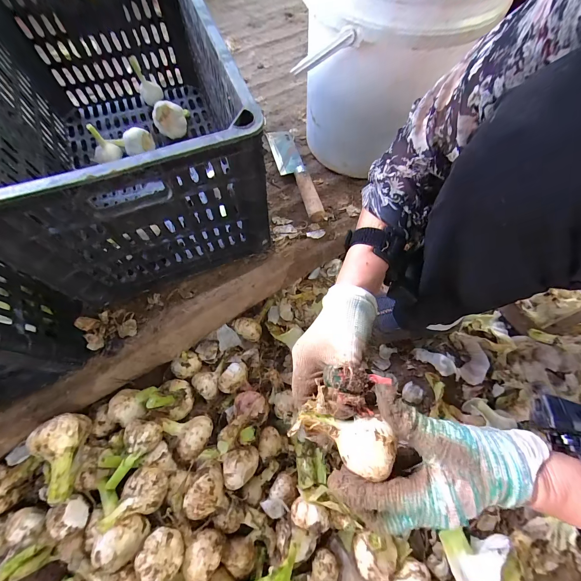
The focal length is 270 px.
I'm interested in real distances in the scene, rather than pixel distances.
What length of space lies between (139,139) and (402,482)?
590 mm

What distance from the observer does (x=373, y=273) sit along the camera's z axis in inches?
11.14

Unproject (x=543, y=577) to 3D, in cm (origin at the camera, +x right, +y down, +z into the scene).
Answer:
(33.9, 38.5, 36.9)

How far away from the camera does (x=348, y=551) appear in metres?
0.383

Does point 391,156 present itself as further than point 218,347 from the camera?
No

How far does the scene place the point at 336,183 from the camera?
0.546m

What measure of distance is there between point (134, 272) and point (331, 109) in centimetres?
40.2

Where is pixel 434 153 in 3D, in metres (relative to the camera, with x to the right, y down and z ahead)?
(0.139, -0.132, 0.264)

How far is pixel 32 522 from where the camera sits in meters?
0.366

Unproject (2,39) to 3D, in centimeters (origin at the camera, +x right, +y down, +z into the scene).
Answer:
(-43.9, -38.3, 42.0)

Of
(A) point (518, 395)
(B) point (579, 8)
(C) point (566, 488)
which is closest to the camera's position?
(B) point (579, 8)

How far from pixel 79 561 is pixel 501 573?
1.730 feet

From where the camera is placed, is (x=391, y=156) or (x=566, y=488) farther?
(x=391, y=156)

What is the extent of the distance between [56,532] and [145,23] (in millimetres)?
777

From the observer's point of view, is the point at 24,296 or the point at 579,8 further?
the point at 24,296

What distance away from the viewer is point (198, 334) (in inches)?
17.05

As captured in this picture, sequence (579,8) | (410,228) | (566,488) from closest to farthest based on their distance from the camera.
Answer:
1. (579,8)
2. (566,488)
3. (410,228)

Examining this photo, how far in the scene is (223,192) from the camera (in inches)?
12.72

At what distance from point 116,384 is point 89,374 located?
0.127 ft

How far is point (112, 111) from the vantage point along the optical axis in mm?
561

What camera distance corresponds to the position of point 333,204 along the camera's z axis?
0.531 metres

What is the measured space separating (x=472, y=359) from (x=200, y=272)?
49.4cm

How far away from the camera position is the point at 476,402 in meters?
0.453
